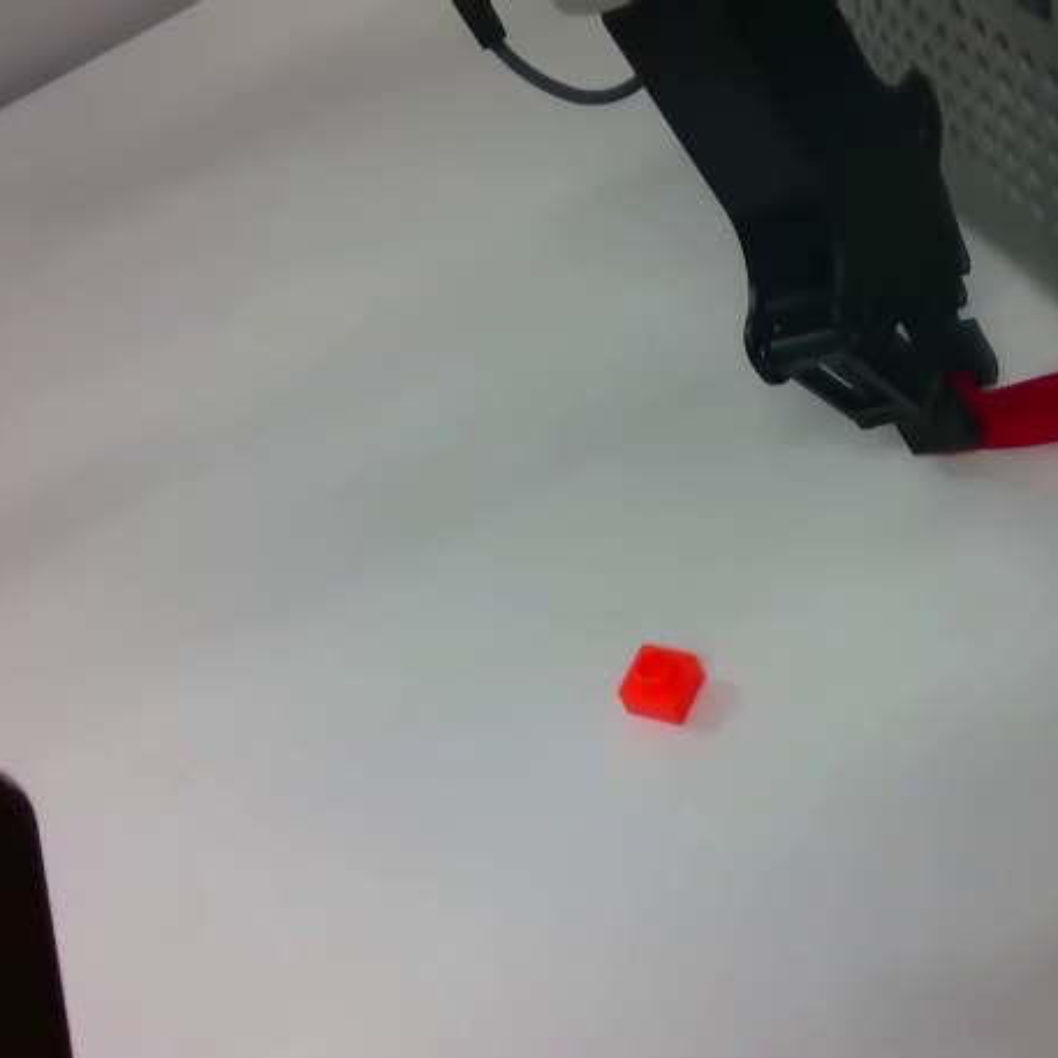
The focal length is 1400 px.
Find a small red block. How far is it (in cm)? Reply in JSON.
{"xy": [665, 677], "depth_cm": 34.4}
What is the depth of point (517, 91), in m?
0.55
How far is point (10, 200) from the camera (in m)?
0.64
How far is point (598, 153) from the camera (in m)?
0.51
